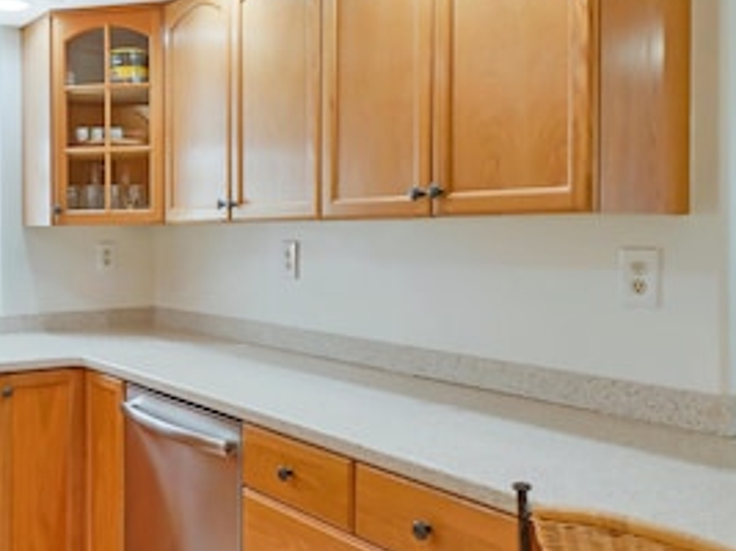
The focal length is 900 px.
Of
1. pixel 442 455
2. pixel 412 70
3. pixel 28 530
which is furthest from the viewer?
pixel 28 530

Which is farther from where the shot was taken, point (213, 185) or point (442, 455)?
point (213, 185)

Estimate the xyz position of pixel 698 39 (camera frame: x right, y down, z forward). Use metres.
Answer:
(0.60, -0.43, 1.91)

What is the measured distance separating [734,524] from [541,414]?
72 cm

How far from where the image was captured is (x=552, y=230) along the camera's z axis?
87.6 inches

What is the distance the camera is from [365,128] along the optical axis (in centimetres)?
221

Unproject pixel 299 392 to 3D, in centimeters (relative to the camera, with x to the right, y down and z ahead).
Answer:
(-17, 29, 221)

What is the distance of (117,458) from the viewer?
8.29 feet

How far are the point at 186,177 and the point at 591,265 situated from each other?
1.32 metres

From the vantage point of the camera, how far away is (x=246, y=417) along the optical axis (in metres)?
2.00

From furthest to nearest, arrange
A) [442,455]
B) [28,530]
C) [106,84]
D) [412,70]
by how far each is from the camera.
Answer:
1. [106,84]
2. [28,530]
3. [412,70]
4. [442,455]

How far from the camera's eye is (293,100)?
2438mm

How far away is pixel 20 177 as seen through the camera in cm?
321

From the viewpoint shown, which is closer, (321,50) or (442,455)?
(442,455)

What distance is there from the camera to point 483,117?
1943 mm

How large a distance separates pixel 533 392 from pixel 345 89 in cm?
85

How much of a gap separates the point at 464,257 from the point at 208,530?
950 millimetres

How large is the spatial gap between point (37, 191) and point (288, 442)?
1.73 metres

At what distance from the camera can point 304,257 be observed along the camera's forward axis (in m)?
2.89

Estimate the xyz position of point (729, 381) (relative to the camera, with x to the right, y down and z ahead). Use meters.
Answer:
(0.68, 0.21, 1.89)

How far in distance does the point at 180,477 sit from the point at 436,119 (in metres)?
1.05

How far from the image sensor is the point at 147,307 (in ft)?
11.7
